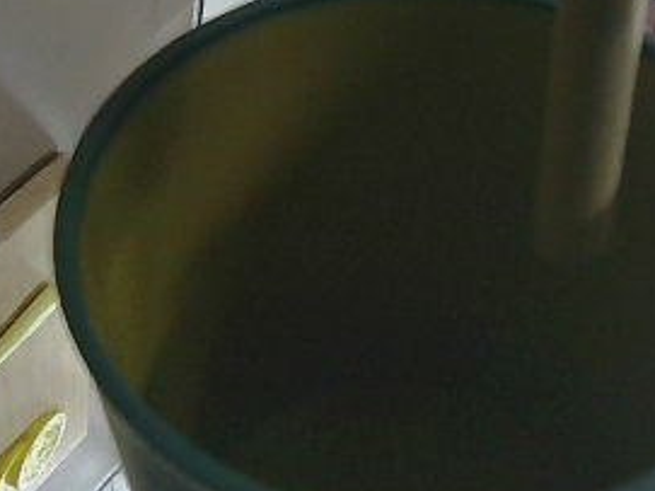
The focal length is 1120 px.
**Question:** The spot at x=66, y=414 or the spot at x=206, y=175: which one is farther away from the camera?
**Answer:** the spot at x=66, y=414

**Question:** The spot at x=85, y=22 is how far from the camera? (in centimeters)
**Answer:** 53.1 centimeters

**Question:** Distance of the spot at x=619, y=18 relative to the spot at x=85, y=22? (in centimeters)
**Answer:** 44.2 centimeters

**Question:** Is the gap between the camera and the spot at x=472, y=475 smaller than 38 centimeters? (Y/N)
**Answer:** Y

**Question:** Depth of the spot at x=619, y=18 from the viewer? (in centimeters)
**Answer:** 12.2 centimeters

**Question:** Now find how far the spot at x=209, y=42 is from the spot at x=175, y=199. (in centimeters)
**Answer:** 2.2 centimeters

